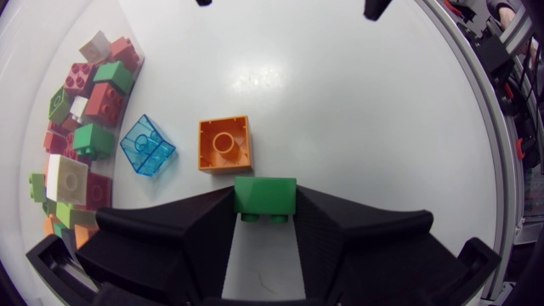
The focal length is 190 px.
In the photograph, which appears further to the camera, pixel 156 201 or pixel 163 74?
pixel 163 74

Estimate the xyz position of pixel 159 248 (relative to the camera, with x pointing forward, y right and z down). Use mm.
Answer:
(35, -25, 26)

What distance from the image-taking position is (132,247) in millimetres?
34

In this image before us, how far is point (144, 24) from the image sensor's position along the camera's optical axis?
0.198 m

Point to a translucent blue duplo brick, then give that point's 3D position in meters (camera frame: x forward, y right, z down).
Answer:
(146, 146), at (0.118, -0.083, 0.006)

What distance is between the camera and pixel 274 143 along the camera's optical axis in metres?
0.135

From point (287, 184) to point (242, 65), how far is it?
111mm

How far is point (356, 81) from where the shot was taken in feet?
0.487

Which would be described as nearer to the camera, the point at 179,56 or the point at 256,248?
the point at 256,248

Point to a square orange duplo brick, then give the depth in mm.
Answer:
(226,145), 120 mm

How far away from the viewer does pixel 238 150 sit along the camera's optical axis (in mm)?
120

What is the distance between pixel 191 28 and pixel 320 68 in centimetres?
14.8

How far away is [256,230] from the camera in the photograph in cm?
11.7

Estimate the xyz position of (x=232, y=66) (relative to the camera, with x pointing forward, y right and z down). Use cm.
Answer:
(15.8, -2.7, -6.3)

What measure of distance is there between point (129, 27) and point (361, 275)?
0.232 meters

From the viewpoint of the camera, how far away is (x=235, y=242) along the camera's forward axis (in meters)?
0.114

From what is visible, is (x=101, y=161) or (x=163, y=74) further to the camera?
(x=163, y=74)

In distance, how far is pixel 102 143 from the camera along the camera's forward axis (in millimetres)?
120

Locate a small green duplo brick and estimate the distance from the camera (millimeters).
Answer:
[265, 195], 95 millimeters

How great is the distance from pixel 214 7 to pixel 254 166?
200mm
